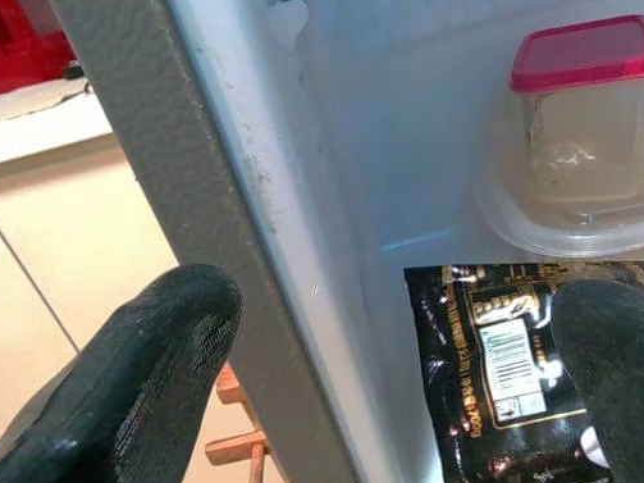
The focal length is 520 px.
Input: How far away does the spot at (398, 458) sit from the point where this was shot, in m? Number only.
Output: 0.192
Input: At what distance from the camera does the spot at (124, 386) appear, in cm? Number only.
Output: 6.4
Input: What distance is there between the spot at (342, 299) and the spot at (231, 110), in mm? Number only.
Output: 68
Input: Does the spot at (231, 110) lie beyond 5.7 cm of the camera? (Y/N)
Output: Y
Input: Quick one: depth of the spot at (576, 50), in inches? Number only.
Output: 9.7
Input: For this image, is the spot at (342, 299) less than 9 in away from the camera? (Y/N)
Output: Y
